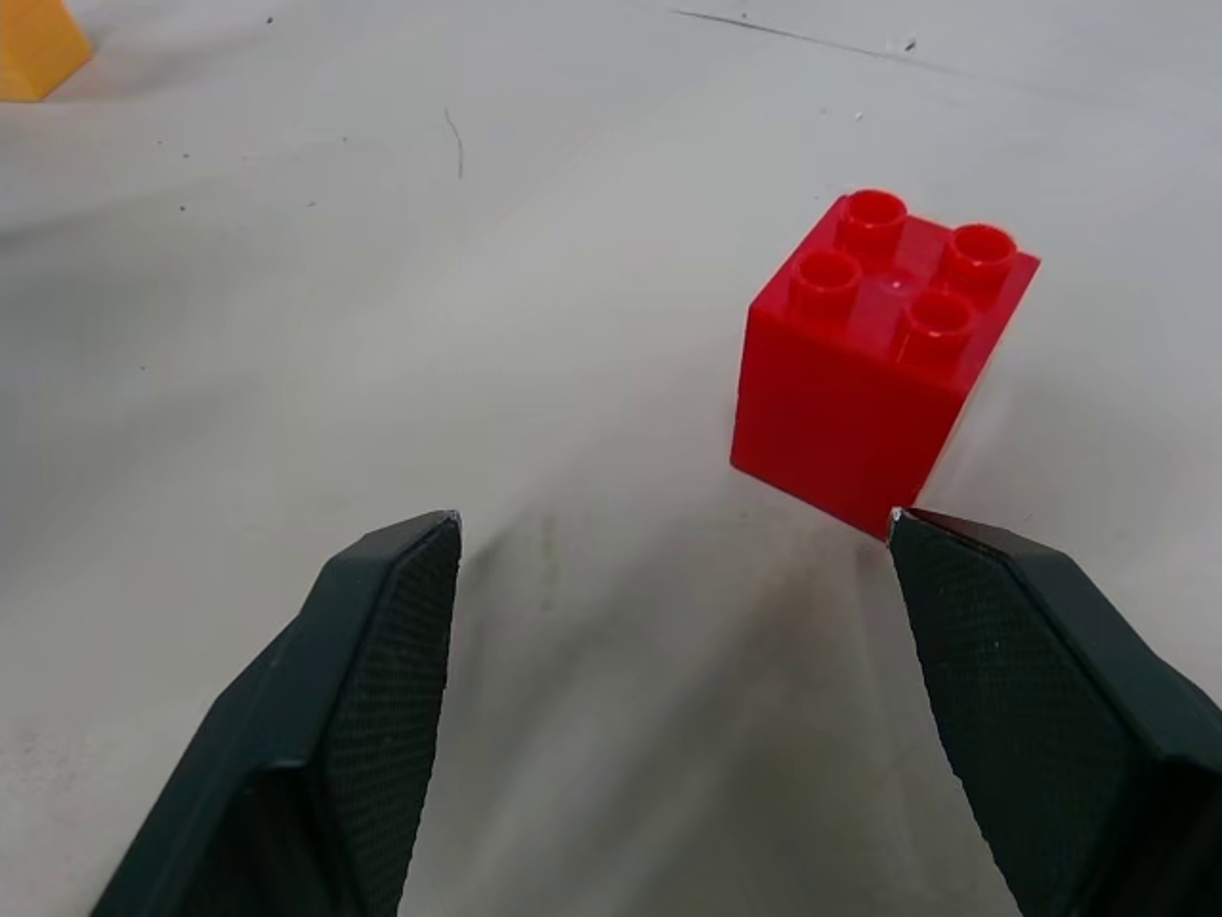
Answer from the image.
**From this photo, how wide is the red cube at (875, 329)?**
I'd say 3.3 cm.

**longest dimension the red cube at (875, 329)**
That's around 5.0 cm.

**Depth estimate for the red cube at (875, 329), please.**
It's 10.8 cm away.

